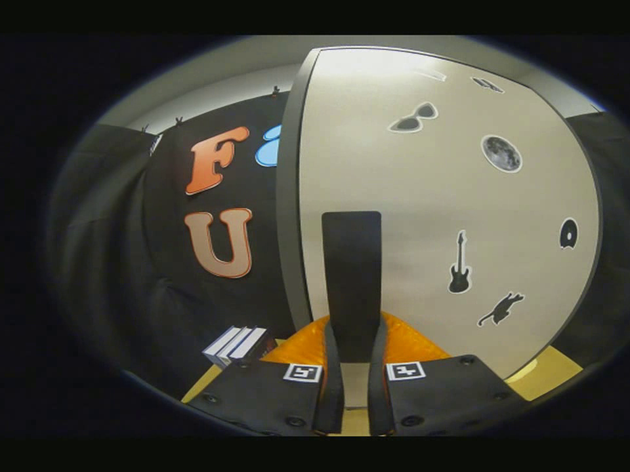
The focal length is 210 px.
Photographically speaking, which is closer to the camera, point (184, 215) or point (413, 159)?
point (413, 159)

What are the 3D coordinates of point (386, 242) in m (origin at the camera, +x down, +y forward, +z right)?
(0.005, 0.144, 0.049)

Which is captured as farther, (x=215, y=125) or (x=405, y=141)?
(x=215, y=125)

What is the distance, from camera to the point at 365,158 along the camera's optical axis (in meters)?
0.136

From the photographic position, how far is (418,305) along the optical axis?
150 millimetres

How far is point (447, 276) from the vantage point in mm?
141

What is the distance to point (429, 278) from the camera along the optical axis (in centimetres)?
14.4

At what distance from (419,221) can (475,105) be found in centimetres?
13.2

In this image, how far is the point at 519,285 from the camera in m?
0.127

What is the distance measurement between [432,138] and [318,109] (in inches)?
3.45

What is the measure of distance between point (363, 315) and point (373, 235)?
0.179 feet

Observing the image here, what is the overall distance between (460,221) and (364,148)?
3.66 inches

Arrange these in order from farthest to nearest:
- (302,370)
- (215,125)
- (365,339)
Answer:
(215,125) > (365,339) > (302,370)

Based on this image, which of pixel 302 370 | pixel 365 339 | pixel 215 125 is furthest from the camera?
pixel 215 125

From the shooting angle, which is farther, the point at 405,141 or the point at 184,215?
the point at 184,215

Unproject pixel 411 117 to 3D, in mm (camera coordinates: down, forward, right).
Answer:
(-102, 123, 65)

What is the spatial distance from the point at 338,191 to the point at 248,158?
0.700m

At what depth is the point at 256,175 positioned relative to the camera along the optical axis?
709mm

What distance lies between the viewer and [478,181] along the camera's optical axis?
0.121 m

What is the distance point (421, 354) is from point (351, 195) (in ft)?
0.388

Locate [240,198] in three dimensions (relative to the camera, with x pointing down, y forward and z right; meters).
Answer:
(-0.153, 0.726, -0.269)

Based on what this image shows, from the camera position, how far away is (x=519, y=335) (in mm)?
133

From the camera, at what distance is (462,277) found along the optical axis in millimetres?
138
